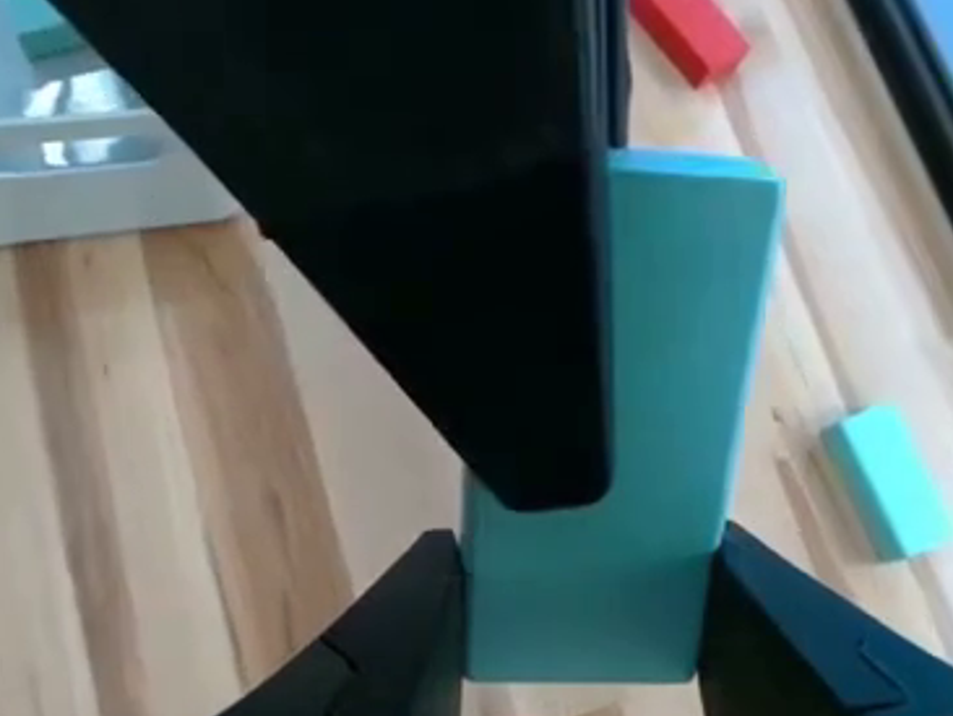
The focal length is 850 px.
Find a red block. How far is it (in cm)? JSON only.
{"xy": [678, 14], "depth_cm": 39.1}
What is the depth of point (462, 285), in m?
0.070
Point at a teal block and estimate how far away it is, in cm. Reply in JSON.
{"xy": [876, 464], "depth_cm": 34.4}
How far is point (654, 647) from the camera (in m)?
0.097
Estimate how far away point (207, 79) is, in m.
0.061
